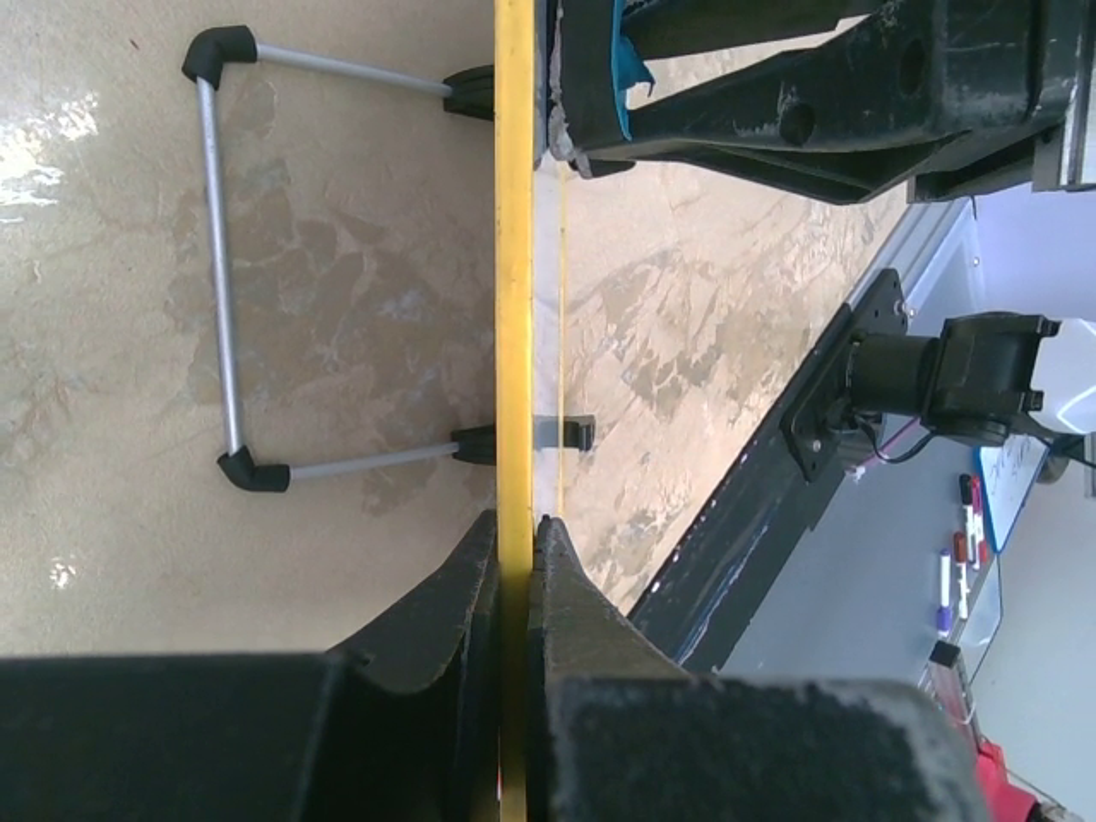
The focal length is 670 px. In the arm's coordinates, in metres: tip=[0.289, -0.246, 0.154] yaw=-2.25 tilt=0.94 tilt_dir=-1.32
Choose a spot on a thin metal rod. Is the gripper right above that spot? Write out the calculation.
Thin metal rod: at (295, 59)
Spot straight below the gripper: (296, 439)
Gap right in the image ≈ 0.002 m
Gap up in the image ≈ 0.138 m
Image right, in the arm's axes = (cos(yaw), sin(yaw)) = (cos(-2.25), sin(-2.25)) = (-0.628, -0.778)
Image up, in the arm's axes = (-sin(yaw), cos(yaw)) = (0.778, -0.628)
Move = gap right × image right + gap up × image up = 0.002 × (-0.628, -0.778) + 0.138 × (0.778, -0.628) = (0.106, -0.088) m
New position = tip + move = (0.289, -0.246) + (0.106, -0.088) = (0.395, -0.334) m
Length of the move = √(0.106² + (-0.088)²) = 0.138 m
Lined up (within 0.02 m)? 0.138 ≥ 0.02, so no
